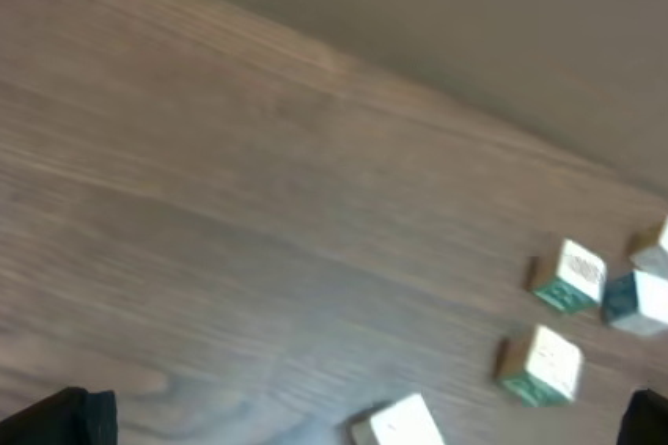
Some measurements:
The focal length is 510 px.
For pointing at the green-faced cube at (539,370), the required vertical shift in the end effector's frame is down.
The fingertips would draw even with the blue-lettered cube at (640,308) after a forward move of 19cm.
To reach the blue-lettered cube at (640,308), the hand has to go right.
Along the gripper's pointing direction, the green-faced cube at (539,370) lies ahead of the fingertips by 14cm.
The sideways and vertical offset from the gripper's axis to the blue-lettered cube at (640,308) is 18cm right and 11cm down.
